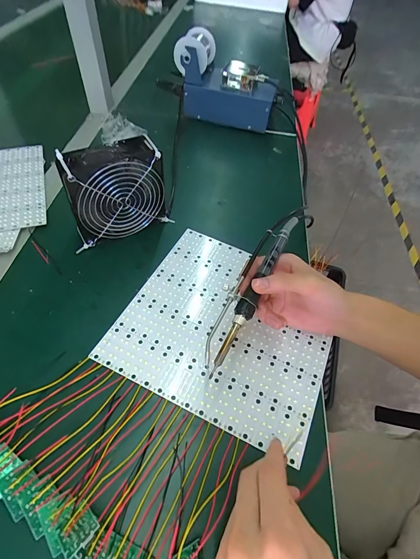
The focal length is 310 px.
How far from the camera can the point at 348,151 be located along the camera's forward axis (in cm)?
223.8

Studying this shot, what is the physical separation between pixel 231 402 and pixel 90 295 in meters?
0.212

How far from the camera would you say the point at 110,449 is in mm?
282

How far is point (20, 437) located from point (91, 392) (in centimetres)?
6.7

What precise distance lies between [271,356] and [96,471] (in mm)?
205

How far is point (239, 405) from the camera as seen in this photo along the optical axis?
318 millimetres

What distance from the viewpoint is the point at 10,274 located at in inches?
15.40

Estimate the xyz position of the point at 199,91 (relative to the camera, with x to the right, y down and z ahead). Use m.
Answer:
(-0.020, -0.371, 0.611)

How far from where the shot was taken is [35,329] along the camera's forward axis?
1.157ft

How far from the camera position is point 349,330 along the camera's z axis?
1.155 feet

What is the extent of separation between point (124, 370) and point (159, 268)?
0.144 meters

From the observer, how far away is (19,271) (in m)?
0.395

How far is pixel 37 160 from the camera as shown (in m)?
0.542

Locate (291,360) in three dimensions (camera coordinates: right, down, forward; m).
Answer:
(0.093, 0.092, 0.353)

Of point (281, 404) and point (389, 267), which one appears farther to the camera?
point (389, 267)

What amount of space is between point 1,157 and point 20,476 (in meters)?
0.518

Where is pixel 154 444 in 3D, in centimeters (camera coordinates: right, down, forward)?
(-5.2, 15.5, 29.0)

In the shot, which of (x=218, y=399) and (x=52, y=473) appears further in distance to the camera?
(x=218, y=399)

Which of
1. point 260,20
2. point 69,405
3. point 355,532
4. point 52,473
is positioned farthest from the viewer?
point 260,20

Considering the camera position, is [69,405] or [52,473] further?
[69,405]

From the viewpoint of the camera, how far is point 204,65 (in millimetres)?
588

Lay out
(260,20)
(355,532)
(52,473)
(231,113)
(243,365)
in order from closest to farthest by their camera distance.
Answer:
1. (52,473)
2. (243,365)
3. (355,532)
4. (231,113)
5. (260,20)

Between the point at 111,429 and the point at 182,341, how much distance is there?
113mm
